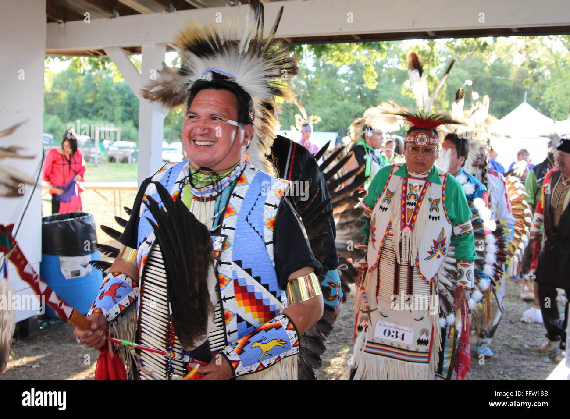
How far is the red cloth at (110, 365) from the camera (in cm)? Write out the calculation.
Endpoints: (106, 346), (106, 380)
Actual size ≈ 10.4 cm
Size in pixels = 380 - 346 = 34 px
Focal length ≈ 530 px
Distance = focal length × actual size / size in pixels = 530 × 10.4 / 34 = 162.1 cm
